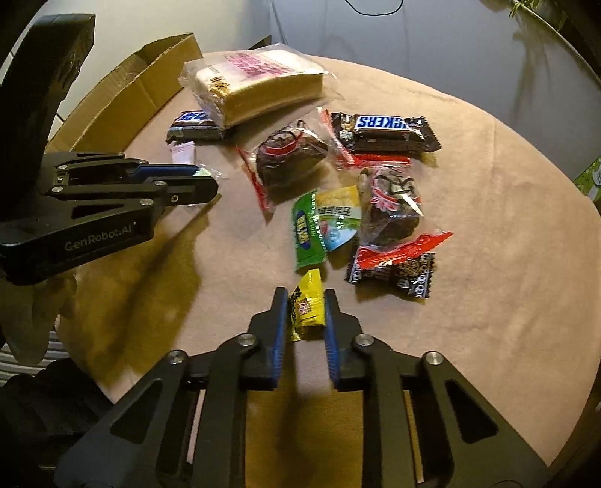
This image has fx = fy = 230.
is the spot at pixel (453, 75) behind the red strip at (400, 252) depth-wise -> Yes.
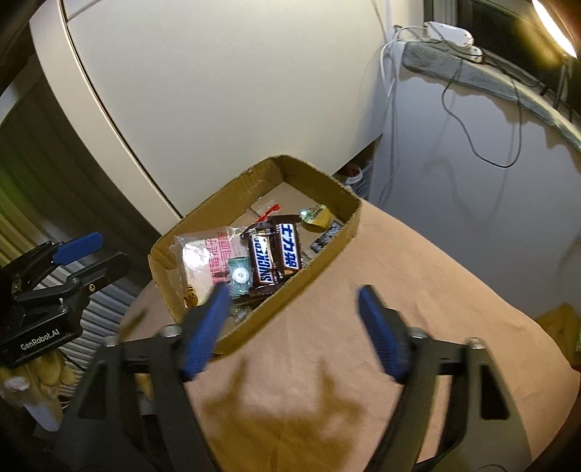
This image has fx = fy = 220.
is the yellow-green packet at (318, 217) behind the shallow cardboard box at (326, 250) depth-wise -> Yes.
